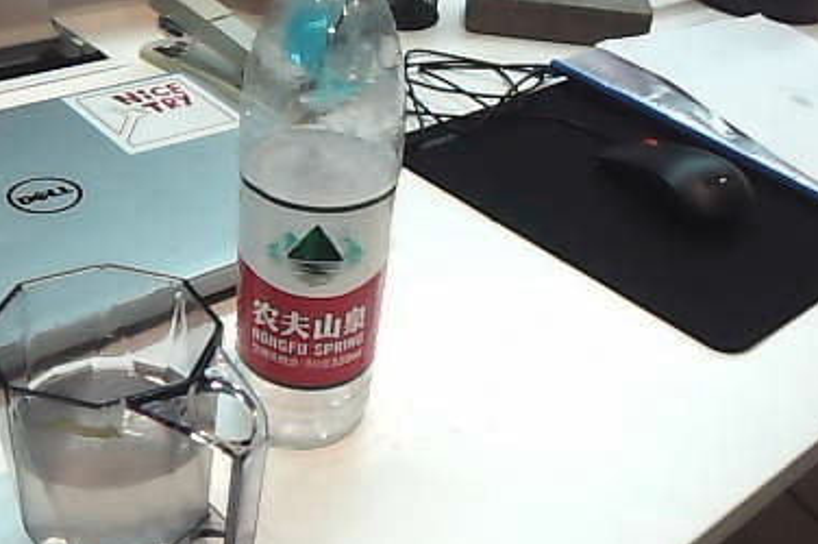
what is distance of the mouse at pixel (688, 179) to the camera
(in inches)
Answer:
24.6
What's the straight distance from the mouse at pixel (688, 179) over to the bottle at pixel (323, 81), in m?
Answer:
0.359
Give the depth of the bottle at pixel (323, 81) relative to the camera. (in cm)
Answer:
34.1
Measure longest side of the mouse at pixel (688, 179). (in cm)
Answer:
10.6
